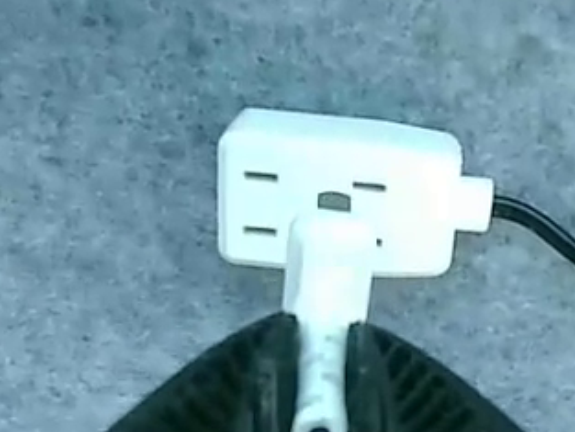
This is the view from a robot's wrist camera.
Question: Is the white two-prong plug near x=327, y=278 more remote from the camera than the white outlet block near x=342, y=188? True or false?
Answer: false

Question: Camera distance of point x=476, y=41 in inches? A rough figure will do.
Answer: approximately 7 inches

Question: how far is the white two-prong plug near x=327, y=278 from the white outlet block near x=342, y=188 in real life
Use inches. A rough figure will do.
Answer: approximately 1 inch

Question: Give me the range from the camera to point x=383, y=421. Use inches. A rough figure will do.
Answer: approximately 4 inches

Question: How far away does point x=160, y=186 sit from the point where this was shot in inches? A rough figure will do.
Answer: approximately 8 inches

Question: depth from camera for point x=68, y=265
Use inches. A rough figure will do.
Answer: approximately 8 inches

Question: Distance of point x=28, y=271 from the lens in inches? A rough figure will do.
Answer: approximately 8 inches

Question: Looking at this photo, what's the depth of point x=272, y=372 in inches? A rough figure will do.
Answer: approximately 5 inches

